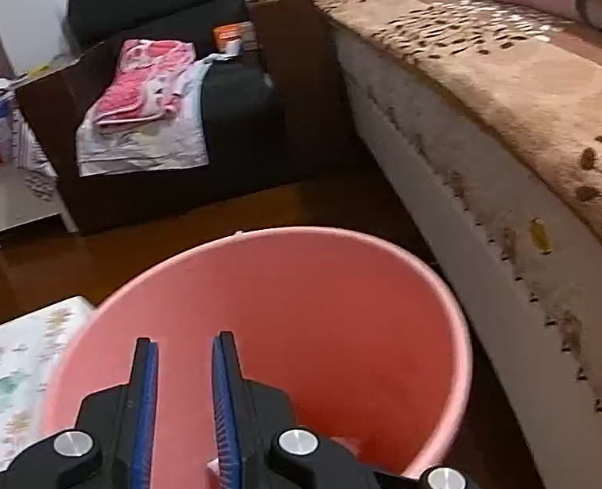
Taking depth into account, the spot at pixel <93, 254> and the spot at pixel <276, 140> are 65 centimeters apart.
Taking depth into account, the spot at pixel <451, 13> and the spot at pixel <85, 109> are 104 centimeters apart.
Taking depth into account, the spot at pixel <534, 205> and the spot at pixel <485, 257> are 19 centimeters apart.
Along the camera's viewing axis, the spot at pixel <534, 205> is 46 centimeters out.
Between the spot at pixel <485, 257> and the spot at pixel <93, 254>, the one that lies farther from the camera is the spot at pixel <93, 254>.
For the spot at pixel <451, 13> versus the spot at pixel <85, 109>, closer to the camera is the spot at pixel <451, 13>.
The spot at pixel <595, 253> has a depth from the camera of 36 centimeters.
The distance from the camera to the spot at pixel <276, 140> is 135 centimeters.
